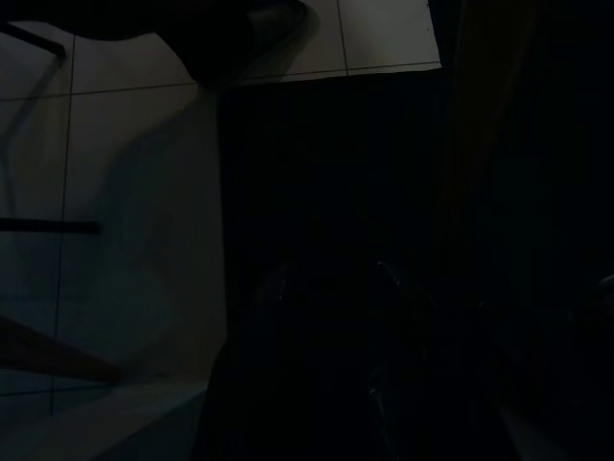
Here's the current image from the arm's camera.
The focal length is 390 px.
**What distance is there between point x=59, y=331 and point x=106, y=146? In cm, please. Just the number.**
38.6

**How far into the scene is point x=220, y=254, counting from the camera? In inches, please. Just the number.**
29.9

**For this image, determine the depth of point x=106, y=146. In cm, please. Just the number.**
81.3

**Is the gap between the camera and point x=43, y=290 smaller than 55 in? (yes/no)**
yes

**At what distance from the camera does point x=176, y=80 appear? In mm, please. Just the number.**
843

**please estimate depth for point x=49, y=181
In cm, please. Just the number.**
80.0

